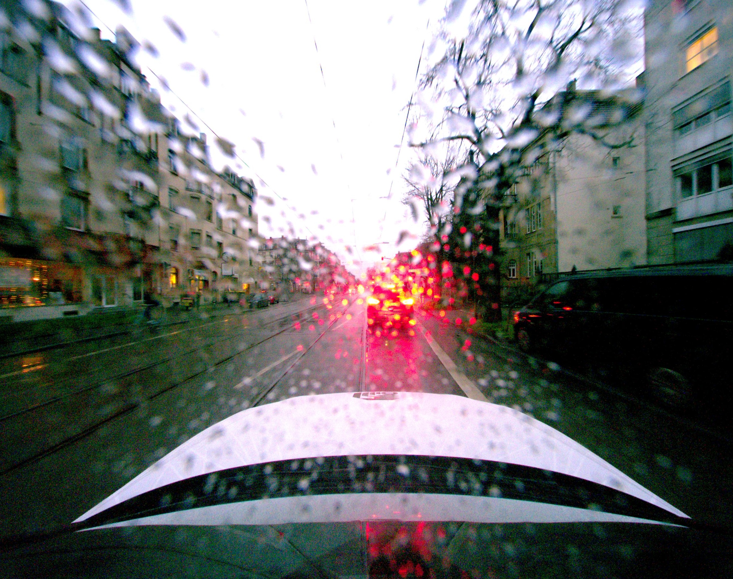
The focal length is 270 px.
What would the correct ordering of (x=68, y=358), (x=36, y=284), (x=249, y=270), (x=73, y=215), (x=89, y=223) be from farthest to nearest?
(x=249, y=270) → (x=73, y=215) → (x=89, y=223) → (x=36, y=284) → (x=68, y=358)

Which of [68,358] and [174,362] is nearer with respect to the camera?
[174,362]

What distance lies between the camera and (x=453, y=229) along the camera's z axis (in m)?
24.0

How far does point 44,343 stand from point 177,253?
18.4 metres

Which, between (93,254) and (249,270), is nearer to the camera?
(93,254)

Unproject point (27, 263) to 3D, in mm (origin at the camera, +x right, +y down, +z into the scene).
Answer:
(-17765, -1237, 14150)

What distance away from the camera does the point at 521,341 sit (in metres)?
6.92

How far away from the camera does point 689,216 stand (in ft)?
41.5

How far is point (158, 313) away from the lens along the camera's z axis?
12.1 meters

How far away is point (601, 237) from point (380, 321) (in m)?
21.5

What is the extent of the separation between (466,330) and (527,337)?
12.3 ft

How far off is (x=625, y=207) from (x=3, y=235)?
38837 millimetres

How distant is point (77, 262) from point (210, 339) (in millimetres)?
14619

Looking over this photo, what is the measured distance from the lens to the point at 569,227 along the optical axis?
21.7 meters

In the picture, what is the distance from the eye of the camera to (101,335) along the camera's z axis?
10.5m

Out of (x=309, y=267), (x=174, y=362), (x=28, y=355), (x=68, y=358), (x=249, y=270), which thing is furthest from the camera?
(x=309, y=267)

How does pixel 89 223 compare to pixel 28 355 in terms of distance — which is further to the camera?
pixel 89 223

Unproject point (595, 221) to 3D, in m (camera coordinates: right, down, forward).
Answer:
(17.81, -5.19, 21.78)

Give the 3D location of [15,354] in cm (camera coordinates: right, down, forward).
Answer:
(-988, 182, 762)

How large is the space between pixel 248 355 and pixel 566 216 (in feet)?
81.7

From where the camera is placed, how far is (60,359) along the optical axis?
6.83m

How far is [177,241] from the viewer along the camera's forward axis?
25.2 m

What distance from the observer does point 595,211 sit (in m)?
21.8
